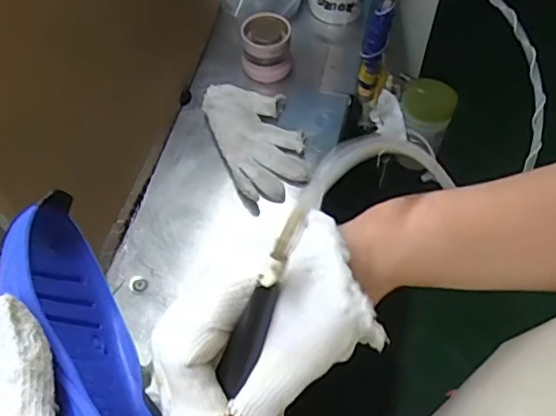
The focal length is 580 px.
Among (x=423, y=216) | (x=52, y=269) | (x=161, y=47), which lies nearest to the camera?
(x=423, y=216)

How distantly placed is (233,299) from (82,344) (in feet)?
0.35

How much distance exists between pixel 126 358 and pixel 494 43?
77.8cm

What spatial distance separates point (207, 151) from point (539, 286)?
0.49 metres

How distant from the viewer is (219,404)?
26.7cm

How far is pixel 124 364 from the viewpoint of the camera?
1.115 ft

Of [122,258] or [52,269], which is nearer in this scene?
[52,269]

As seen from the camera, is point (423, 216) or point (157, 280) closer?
point (423, 216)

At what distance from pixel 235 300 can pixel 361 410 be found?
2.857ft

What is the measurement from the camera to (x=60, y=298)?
1.046ft

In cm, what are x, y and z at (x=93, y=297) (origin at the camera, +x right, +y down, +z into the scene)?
(-11.0, 5.3, 34.7)

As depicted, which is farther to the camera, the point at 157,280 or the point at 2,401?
the point at 157,280

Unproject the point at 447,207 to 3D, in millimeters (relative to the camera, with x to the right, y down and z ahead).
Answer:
(84, 0, 287)

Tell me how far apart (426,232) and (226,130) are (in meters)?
0.49

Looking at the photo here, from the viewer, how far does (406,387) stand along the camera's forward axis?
3.393ft

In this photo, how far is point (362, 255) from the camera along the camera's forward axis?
0.28m

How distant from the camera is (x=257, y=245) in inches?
27.33

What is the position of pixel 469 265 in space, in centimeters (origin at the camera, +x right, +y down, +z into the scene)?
(9.9, 3.0, 30.0)

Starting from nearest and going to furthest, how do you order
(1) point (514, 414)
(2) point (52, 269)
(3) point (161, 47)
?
(1) point (514, 414), (2) point (52, 269), (3) point (161, 47)

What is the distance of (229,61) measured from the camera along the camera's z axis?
832 mm

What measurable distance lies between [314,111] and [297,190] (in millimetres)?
131

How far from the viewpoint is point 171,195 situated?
2.303 feet

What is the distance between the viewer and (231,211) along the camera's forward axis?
702 millimetres
